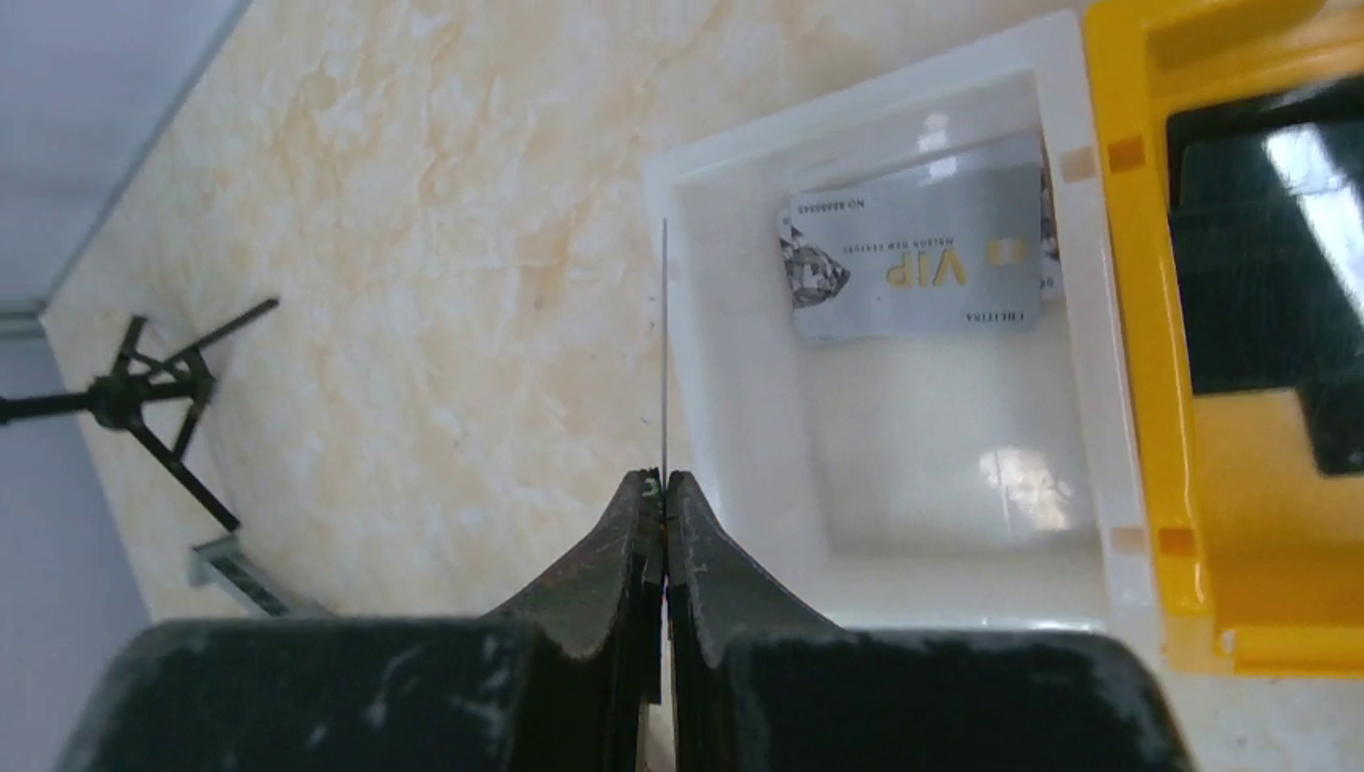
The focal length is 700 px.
If you guide a person facing the camera toward the grey-silver VIP card at (916, 261) by clock directions, with 12 straight ahead, is it closer to 9 o'clock or 3 o'clock?
Answer:
9 o'clock
If the grey-silver VIP card at (916, 261) were pushed directly toward the centre of the photo, which way would it move in the image, left or right?
Answer:
left
